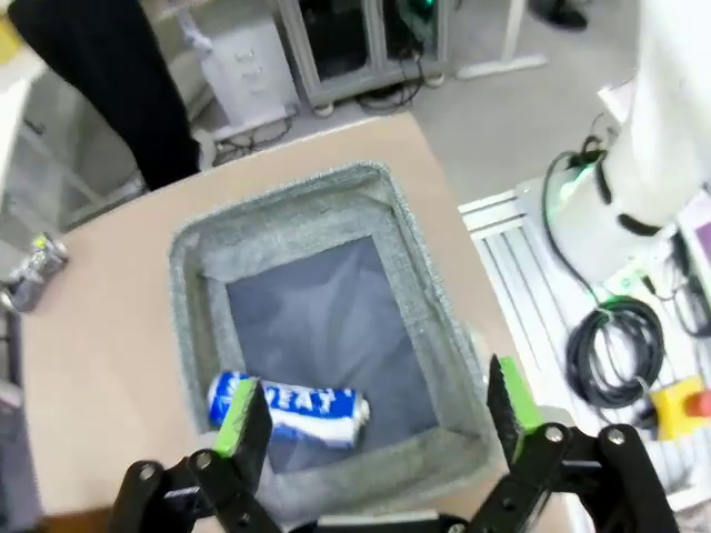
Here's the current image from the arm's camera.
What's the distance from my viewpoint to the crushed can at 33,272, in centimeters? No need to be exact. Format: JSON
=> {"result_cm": 41}
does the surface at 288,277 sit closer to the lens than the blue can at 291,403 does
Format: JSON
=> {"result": false}
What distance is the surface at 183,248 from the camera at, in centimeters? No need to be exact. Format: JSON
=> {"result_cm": 36}
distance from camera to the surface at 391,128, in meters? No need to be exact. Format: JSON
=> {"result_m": 0.47}
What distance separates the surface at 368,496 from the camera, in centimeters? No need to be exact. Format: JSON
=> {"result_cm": 31}
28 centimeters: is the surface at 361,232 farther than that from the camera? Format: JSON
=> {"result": true}
